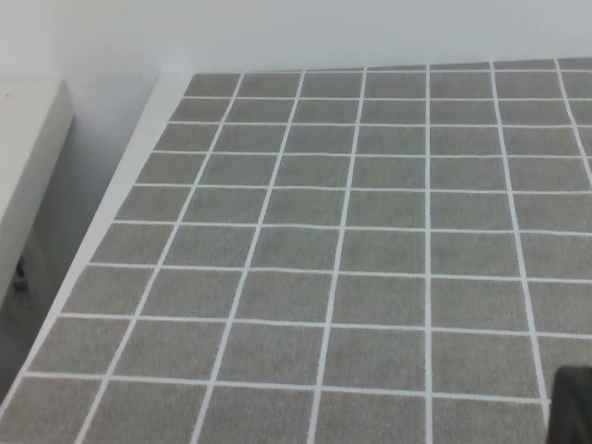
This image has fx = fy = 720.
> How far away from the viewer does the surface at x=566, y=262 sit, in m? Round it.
It's about 0.39 m away.
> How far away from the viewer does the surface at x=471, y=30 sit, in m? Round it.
It's about 0.55 m away.
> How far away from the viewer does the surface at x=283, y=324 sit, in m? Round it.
It's about 0.36 m away.
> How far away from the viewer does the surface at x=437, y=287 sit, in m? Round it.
It's about 0.38 m away.
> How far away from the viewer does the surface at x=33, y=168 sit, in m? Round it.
It's about 0.52 m away.
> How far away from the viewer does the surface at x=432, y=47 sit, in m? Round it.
It's about 0.56 m away.
